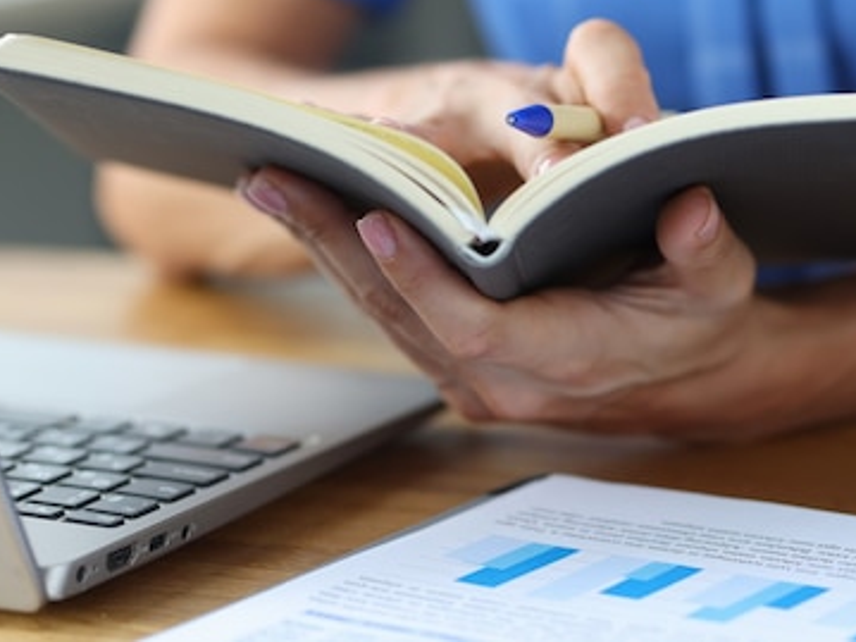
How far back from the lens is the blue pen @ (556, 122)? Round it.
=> 1.12 meters.
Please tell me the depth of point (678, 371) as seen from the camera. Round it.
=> 1.18 meters.
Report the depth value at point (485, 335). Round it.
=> 1.11 meters.
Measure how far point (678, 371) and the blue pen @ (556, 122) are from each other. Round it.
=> 0.11 meters.
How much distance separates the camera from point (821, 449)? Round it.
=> 1.22 meters.
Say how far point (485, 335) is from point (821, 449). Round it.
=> 0.17 meters.
